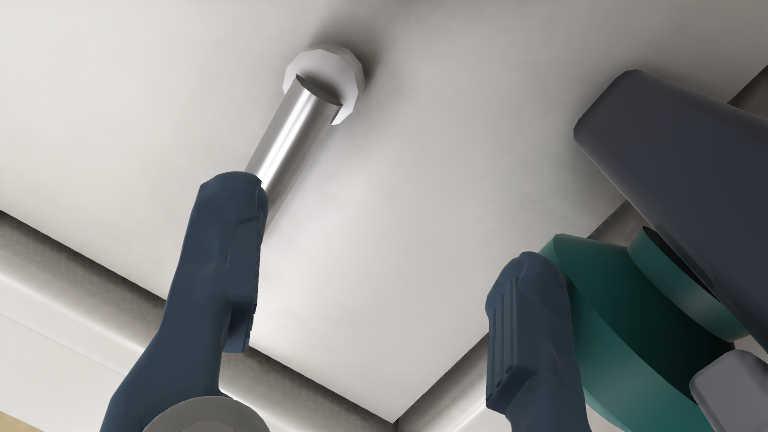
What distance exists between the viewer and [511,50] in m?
0.171

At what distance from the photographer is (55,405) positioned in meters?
0.342

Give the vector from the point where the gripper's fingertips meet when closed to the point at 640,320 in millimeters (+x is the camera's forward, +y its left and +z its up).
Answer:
(-10, -63, -18)

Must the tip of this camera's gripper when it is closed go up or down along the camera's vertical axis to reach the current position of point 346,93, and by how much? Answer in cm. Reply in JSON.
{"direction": "up", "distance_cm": 5.3}

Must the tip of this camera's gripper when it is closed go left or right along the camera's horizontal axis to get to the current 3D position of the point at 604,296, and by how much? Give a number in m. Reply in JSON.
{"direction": "right", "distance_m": 0.056}

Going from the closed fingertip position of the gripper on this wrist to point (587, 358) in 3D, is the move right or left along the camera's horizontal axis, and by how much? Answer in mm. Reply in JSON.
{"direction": "right", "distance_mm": 51}

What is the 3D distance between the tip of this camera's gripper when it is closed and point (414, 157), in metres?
0.079

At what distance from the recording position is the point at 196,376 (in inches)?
2.70

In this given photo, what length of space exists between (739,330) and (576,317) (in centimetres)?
4.0

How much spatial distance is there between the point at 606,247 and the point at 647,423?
4.9 cm

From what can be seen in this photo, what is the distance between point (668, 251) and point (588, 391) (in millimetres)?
46

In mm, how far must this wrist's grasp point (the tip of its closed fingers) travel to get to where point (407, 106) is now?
82

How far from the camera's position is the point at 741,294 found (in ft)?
0.268

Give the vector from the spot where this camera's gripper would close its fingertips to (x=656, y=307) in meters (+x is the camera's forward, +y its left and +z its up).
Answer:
(-0.008, -0.069, -0.015)

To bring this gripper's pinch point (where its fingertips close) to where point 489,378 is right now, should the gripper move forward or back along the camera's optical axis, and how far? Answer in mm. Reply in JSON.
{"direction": "back", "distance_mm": 21}

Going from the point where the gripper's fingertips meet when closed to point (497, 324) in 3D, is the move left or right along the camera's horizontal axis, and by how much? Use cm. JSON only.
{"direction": "right", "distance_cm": 2.8}

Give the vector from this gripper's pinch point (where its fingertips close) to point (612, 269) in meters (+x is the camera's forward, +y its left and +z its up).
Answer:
(0.002, -0.062, -0.006)

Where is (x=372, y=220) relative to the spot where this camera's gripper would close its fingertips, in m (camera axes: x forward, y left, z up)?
(0.086, 0.005, 0.006)

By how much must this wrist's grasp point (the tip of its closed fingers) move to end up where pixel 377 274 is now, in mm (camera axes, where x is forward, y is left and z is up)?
(99, 3, -20)

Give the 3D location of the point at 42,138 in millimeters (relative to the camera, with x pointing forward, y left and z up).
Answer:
(208, 156, 36)
